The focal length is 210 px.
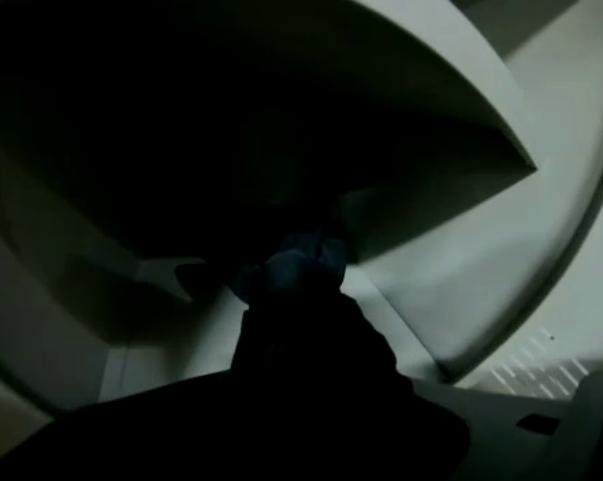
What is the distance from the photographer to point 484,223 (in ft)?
0.451

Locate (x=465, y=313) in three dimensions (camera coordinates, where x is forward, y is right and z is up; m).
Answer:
(0.147, 0.147, -0.062)

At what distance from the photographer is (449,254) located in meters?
0.168

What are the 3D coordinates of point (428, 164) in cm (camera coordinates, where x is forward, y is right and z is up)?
(18.9, 12.9, 8.1)

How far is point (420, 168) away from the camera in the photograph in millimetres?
199

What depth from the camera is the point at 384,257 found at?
246mm

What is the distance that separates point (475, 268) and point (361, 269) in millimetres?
156

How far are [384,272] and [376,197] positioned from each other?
0.099 metres

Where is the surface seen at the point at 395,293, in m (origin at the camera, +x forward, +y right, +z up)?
(0.226, 0.112, -0.061)

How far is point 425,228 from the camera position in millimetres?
193

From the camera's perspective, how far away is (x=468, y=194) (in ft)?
0.495

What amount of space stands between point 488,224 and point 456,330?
0.099 metres

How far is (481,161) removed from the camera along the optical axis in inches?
5.40

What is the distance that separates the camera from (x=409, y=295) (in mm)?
208

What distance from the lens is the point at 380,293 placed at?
249 mm
